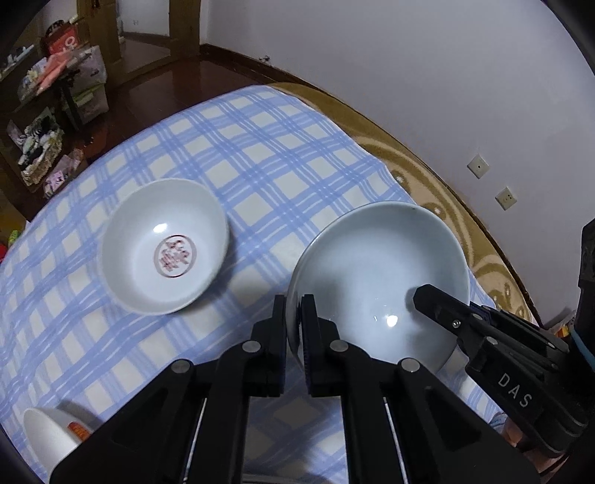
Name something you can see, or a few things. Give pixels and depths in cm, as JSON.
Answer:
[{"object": "pale bowl", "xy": [379, 276], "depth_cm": 14.3}, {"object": "red seal", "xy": [163, 246], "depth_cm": 19.2}, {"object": "desk", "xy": [260, 164], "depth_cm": 24.7}]

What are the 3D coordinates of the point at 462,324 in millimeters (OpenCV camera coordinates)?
(94, 46, 97)

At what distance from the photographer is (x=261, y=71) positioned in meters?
1.186

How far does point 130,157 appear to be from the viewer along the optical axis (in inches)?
8.85

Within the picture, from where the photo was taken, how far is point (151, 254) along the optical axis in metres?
0.187

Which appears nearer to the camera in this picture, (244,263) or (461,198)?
(244,263)

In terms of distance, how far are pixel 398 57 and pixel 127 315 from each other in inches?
45.87

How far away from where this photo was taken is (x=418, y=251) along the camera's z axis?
0.132 meters

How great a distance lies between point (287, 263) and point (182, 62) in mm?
1993

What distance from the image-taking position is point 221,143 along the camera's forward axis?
10.02 inches

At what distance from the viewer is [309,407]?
153 mm

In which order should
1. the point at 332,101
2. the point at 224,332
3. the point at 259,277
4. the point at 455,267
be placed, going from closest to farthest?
the point at 455,267 → the point at 224,332 → the point at 259,277 → the point at 332,101

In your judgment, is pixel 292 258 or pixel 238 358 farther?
pixel 292 258

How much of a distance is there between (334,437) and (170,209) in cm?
25.8

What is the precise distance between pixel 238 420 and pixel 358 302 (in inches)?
4.50

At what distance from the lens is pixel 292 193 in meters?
0.238

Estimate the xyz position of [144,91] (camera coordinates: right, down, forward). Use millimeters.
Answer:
(-971, -976, 1002)

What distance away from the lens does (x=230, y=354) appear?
0.237ft
